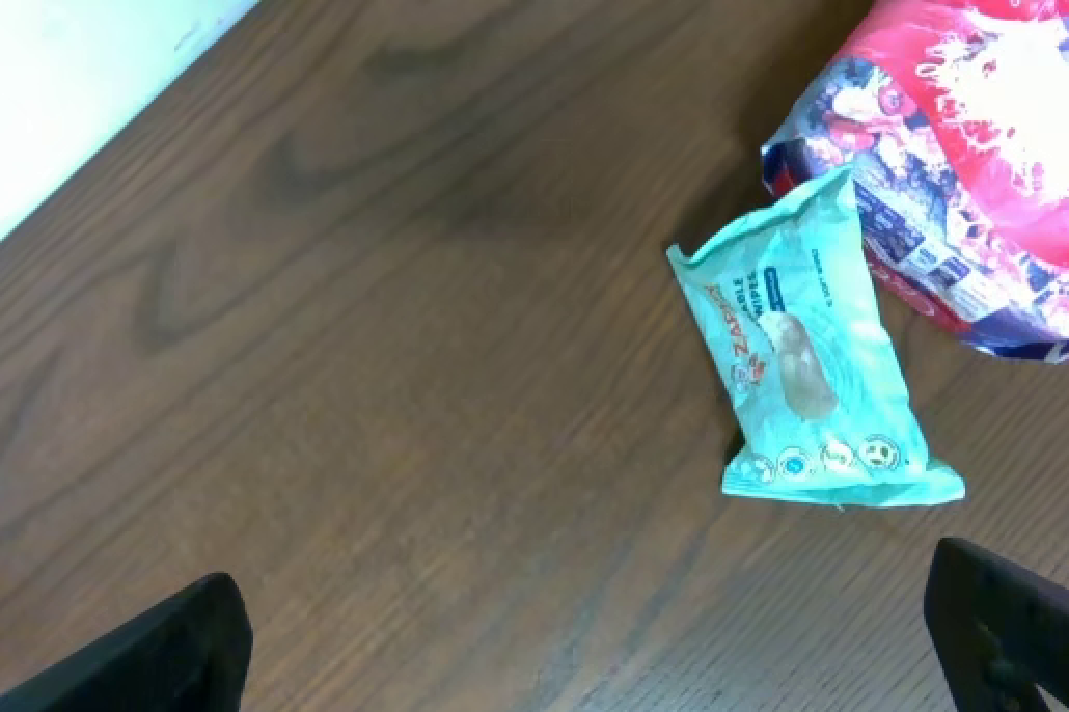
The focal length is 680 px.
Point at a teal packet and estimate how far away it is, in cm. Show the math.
Location: (777, 283)
Opposite edges: (745, 216), (849, 503)
Size in pixels = √((849 − 745)² + (503 − 216)²) = 305 px
Physical size ≈ 11.7 cm
Distance from the camera = focal length × physical size / size in pixels = 680 × 11.7 / 305 = 26.1 cm
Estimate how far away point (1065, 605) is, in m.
0.071
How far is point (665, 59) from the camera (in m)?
0.310
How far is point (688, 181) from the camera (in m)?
0.301
